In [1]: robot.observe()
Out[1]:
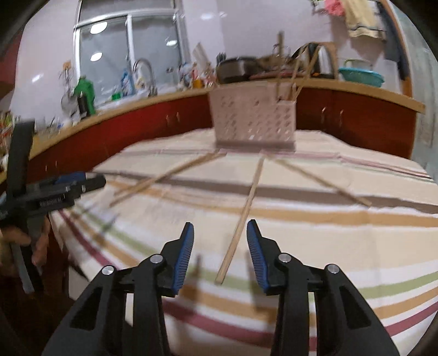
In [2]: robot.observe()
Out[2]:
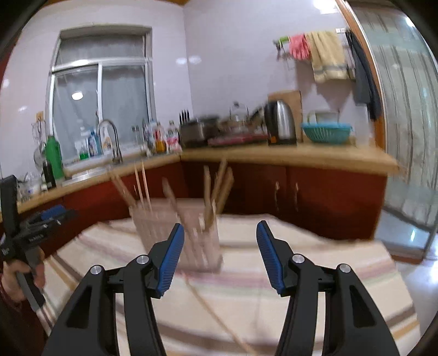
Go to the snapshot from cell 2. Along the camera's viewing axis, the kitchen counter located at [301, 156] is 514mm out.
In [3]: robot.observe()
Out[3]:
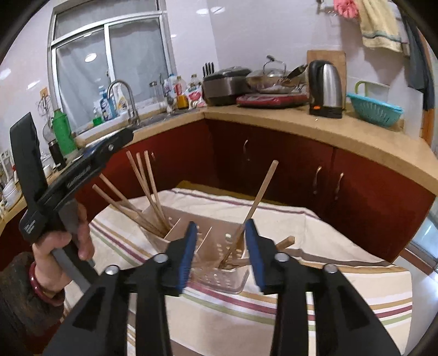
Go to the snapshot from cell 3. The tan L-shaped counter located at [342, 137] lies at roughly 347mm from the camera.
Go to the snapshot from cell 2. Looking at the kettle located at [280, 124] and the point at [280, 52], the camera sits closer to the kettle located at [280, 124].
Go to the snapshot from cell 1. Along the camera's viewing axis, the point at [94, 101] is 1046mm out.
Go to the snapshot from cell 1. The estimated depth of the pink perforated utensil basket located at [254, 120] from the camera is 317mm.
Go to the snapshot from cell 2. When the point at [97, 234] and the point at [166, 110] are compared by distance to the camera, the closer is the point at [97, 234].
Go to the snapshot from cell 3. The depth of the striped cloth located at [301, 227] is 380mm.
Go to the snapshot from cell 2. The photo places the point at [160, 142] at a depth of 1326mm.
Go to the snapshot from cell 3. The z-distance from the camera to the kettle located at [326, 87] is 437mm.
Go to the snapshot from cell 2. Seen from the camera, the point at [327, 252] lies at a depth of 314mm.
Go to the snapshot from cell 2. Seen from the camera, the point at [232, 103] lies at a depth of 1330mm.
